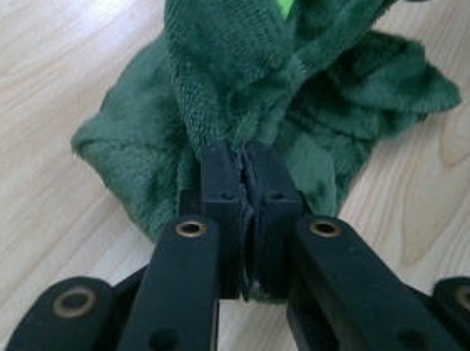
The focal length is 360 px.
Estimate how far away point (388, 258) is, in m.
0.158
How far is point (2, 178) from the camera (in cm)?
18.5
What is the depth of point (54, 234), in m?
0.169
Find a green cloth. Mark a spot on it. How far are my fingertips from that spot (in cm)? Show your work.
Where the fingertips would meet: at (230, 174), depth ≈ 11.4 cm
Green cloth: at (340, 96), depth ≈ 16.5 cm
Forward = object depth − fingertip depth = 16.5 − 11.4 = 5.1 cm
Right of the fingertips ≈ 5.5 cm
Down from the fingertips ≈ -3.2 cm
Distance = √(forward² + right² + down²) = √(5.1² + 5.5² + (-3.2)²) = 8.2 cm
